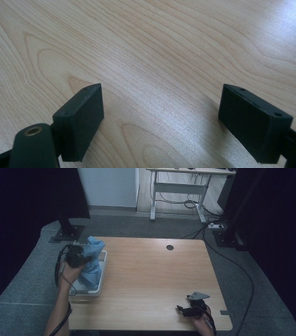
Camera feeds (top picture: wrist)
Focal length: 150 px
**Question:** How far does the camera sit from the table at <157, 52>?
A. 19.5 centimeters B. 8.4 centimeters C. 12.8 centimeters
**Answer:** C

**Question:** distance from pixel <280, 37> to the table at <157, 52>?
A. 23.7 centimeters B. 11.3 centimeters C. 49.6 centimeters
**Answer:** B

**Question:** Give me the range from the camera to pixel <177, 41>.
A. 26.0 centimeters B. 50.4 centimeters C. 13.4 centimeters
**Answer:** C

**Question:** How far is it from pixel <195, 42> over to pixel <204, 150>?
A. 24.4 centimeters B. 40.6 centimeters C. 14.6 centimeters D. 8.8 centimeters
**Answer:** D

